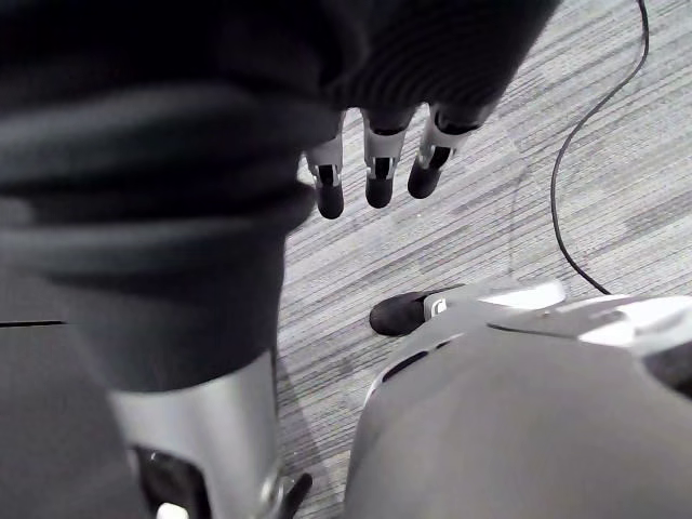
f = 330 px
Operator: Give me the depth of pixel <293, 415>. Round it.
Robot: about 26 inches
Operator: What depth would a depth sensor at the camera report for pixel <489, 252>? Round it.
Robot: about 23 inches
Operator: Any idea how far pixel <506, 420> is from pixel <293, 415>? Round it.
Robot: about 25 inches
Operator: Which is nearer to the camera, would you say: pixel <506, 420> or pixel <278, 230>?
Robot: pixel <278, 230>
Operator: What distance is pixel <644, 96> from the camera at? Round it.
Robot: about 20 inches
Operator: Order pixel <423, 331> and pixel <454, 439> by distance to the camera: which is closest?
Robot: pixel <454, 439>
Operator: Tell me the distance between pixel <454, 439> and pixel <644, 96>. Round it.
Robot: about 28 inches
